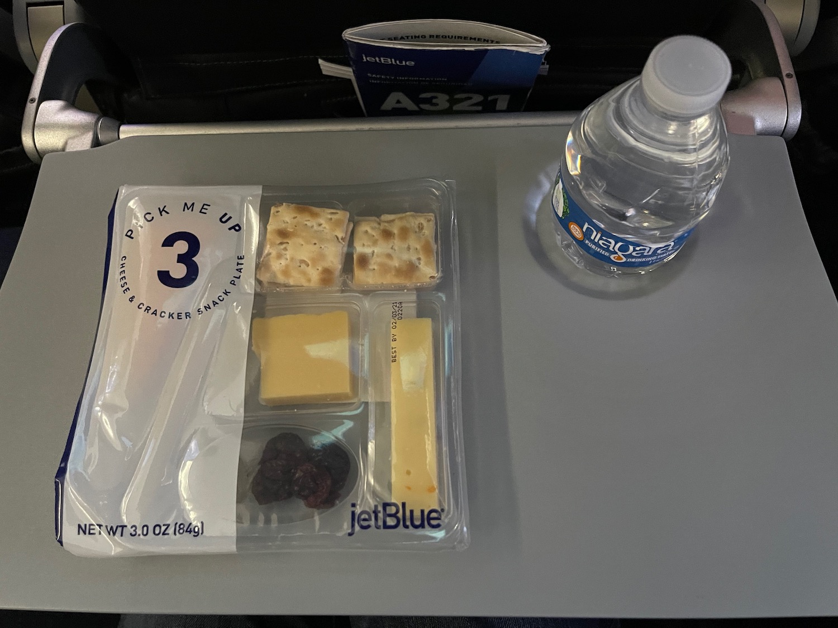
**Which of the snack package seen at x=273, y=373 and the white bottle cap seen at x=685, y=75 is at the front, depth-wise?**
I'd say the white bottle cap.

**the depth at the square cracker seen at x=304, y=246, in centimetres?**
Close to 31.6 centimetres.

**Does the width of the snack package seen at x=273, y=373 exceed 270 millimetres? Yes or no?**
No

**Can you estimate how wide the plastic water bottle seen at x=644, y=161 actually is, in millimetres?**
I'd put it at 65 millimetres.

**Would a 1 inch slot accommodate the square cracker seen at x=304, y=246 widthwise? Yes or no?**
No

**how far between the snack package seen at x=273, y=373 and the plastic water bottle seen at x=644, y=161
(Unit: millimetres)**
I'd say 176 millimetres.

